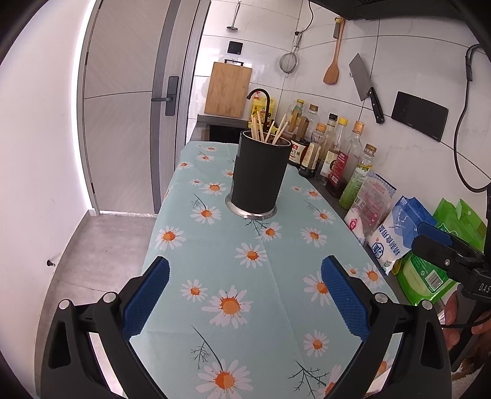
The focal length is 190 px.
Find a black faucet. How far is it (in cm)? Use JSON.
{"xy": [254, 90], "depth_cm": 92.3}
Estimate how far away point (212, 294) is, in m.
0.239
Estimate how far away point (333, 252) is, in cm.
35.4
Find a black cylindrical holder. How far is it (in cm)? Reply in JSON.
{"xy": [261, 162], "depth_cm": 33.8}
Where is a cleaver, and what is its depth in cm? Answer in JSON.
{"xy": [365, 89], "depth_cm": 43.6}
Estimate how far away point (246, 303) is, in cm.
23.8
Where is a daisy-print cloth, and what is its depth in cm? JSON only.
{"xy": [244, 320], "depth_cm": 21.5}
